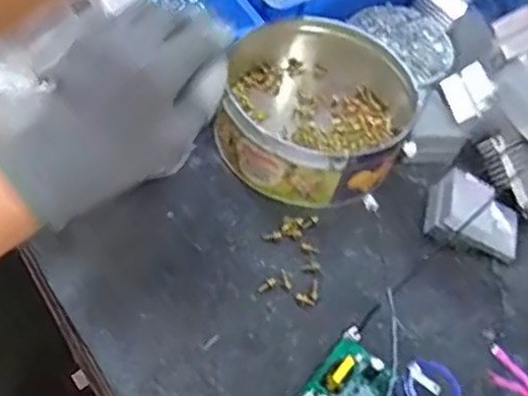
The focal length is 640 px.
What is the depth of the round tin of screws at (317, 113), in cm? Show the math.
Endpoints: (217, 113), (419, 112)
Real size ≈ 16.1 cm
Size in the image = sqrt((419 - 217)^2 + (113 - 112)^2) = 202 px
Distance = focal length * real size / size in the image = 640 * 16.1 / 202 = 51.0 cm
